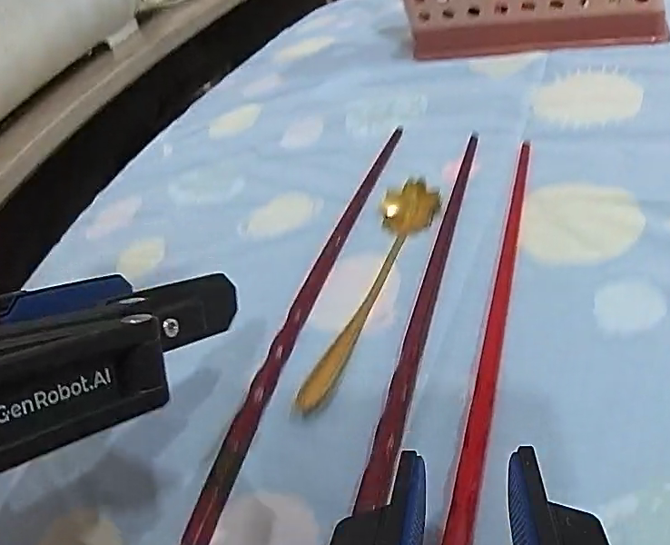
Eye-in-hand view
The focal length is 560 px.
Query: Depth estimate for pixel <98, 0>, please. [cm] Just the number.
Result: 53.9
Query: What is the depth value of pixel <651, 217> (cm)? Just the number.
Result: 19.4
Query: Check which of pixel <393, 305> and pixel <244, 218> is farther from the camera.
Result: pixel <244, 218>
Query: the depth at pixel <241, 362> (cm)? Just the number.
Result: 21.9
Query: how far away is pixel <619, 310> from the camera in this shot
[cm] Just the number.
Result: 16.9
